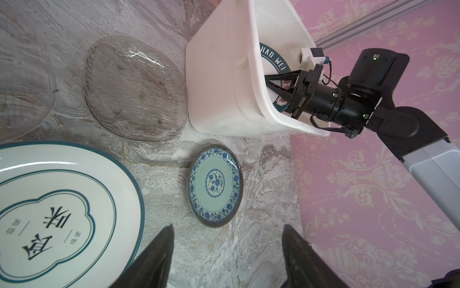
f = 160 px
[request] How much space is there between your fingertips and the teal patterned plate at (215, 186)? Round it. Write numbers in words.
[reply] Twenty-five centimetres
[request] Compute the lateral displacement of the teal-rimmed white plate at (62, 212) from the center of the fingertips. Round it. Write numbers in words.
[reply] Left: eighteen centimetres
